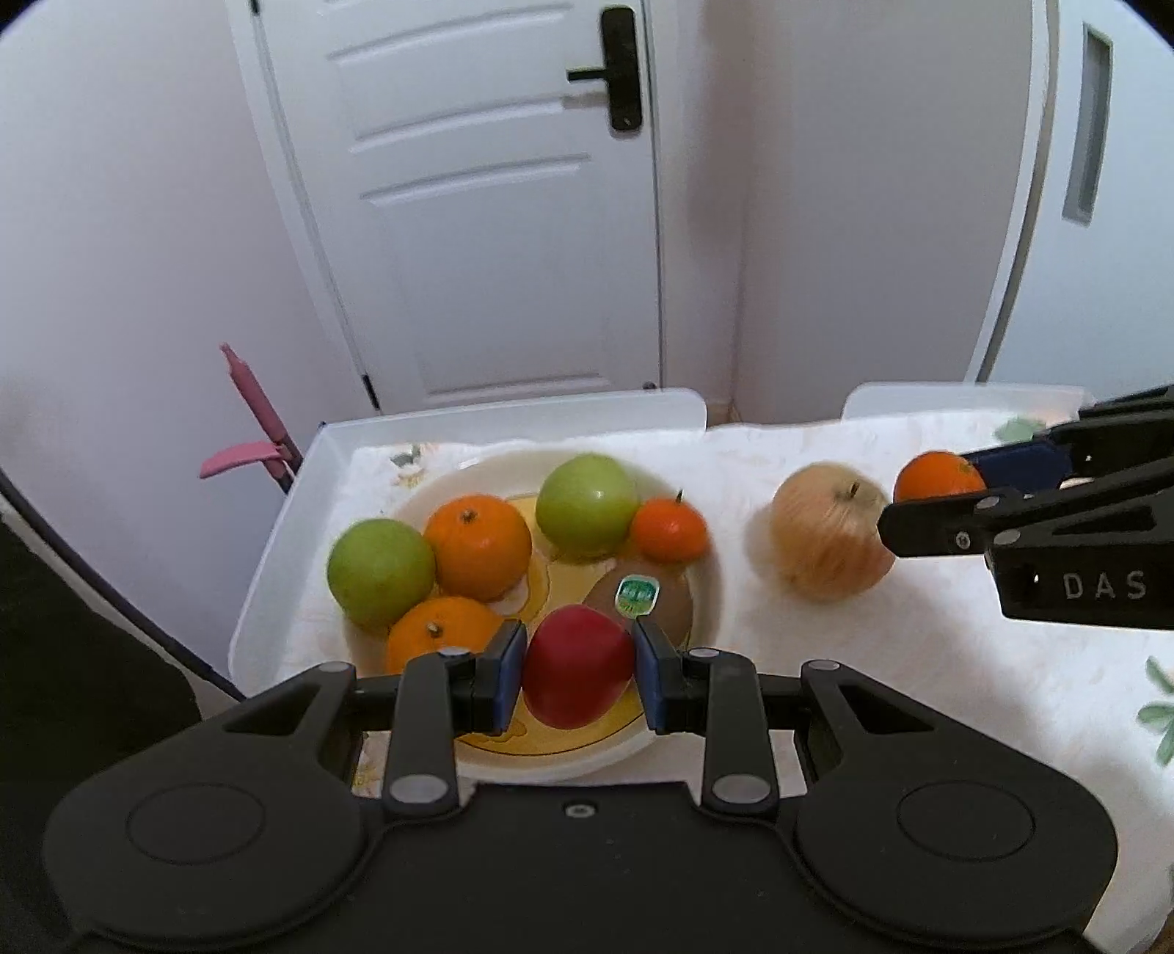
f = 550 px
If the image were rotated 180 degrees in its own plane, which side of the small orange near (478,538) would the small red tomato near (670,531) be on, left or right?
left
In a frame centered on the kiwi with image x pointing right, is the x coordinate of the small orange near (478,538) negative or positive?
negative
